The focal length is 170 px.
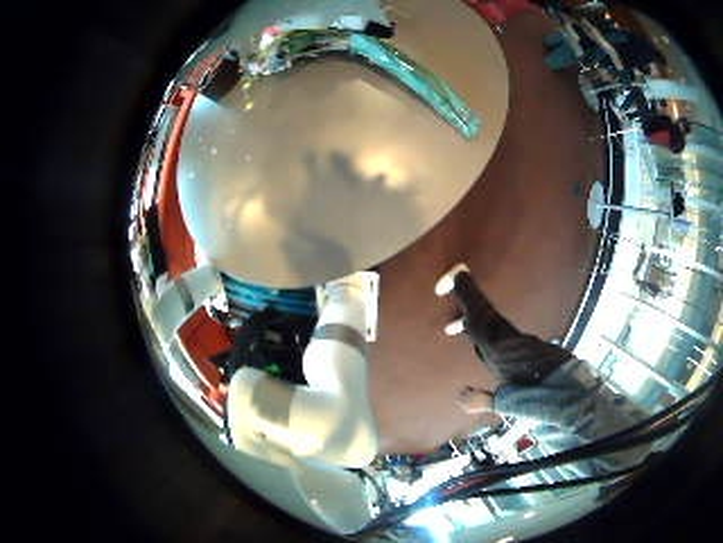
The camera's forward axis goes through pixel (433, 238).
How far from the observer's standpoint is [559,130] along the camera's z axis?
132.2 cm

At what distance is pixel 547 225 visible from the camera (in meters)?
1.471

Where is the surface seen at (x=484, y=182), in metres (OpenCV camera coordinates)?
(0.372, -0.421, 1.187)

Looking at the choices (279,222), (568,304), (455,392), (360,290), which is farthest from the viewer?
(568,304)

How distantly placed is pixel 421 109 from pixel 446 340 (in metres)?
1.598

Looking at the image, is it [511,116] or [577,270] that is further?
[577,270]

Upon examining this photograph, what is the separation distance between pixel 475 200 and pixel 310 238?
3.664 feet

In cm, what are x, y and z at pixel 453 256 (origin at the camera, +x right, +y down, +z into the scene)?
(13.7, 12.9, 123.1)

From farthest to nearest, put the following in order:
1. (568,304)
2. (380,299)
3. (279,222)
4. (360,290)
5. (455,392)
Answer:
(568,304), (455,392), (380,299), (360,290), (279,222)

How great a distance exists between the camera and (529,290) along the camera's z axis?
1561 mm

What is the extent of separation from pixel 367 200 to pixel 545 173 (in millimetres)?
1689

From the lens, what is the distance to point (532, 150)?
1.261m

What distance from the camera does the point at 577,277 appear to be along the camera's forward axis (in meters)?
1.854

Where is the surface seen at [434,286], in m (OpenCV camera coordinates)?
(0.005, 0.350, 1.234)

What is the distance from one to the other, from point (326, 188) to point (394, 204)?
4.44 inches

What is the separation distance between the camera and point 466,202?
1.177m

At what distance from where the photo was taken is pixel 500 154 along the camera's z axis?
46.49 inches

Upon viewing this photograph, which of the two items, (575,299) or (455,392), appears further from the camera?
(575,299)

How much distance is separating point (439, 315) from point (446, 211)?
1.205 metres

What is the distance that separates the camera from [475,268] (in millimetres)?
1306

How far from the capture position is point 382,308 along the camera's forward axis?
3.778ft

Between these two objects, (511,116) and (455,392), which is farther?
(455,392)

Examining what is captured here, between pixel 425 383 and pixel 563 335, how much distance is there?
90.86 inches
